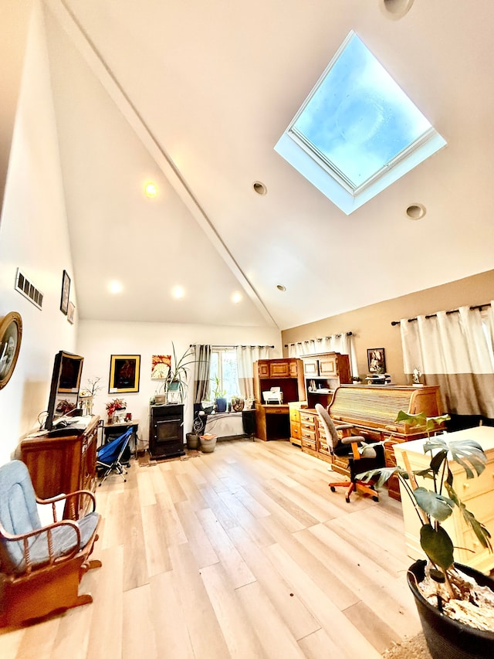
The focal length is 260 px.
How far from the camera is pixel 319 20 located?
184 centimetres

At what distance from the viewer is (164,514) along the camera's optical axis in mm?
2846

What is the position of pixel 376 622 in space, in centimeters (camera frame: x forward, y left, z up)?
(151, -77, -173)

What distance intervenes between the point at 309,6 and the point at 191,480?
16.5 ft

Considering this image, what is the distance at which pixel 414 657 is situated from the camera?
1299mm

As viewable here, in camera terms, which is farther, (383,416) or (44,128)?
(383,416)

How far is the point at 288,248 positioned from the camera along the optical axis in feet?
13.5

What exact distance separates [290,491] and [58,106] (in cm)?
525

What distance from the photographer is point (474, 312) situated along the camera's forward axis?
9.80 feet

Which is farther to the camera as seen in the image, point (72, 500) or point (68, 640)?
point (72, 500)

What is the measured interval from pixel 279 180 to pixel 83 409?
4.23 metres

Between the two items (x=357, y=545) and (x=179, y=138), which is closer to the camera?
(x=357, y=545)

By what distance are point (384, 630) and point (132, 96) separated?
4904mm

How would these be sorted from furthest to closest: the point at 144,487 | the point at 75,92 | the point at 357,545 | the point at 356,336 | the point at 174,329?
the point at 174,329 > the point at 356,336 > the point at 144,487 > the point at 75,92 > the point at 357,545

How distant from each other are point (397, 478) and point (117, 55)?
5.38m

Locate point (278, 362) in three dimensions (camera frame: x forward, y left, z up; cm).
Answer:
(597, -73, -77)

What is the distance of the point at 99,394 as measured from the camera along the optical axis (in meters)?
5.10

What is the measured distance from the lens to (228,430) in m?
6.05

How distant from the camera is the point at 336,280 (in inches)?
168

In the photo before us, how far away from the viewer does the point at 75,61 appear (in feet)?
8.37

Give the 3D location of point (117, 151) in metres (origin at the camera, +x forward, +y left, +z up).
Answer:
(3.37, 1.70, 2.35)

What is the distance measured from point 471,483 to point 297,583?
150 cm

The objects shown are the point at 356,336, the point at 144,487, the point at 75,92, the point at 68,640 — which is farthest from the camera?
the point at 356,336
